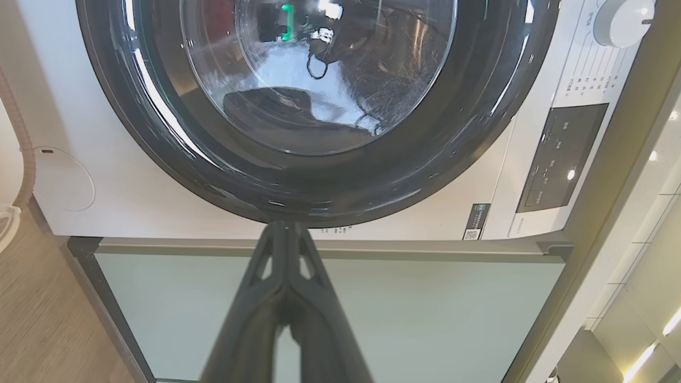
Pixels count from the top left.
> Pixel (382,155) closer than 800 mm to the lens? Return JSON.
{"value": true}
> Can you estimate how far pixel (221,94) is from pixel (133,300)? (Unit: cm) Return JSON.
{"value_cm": 45.5}
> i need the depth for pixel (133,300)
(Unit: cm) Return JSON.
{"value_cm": 64.2}
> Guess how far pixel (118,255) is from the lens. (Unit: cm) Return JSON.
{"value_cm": 57.7}
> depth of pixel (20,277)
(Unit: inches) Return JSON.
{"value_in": 20.3}
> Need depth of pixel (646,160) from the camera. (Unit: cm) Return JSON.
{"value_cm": 47.7}
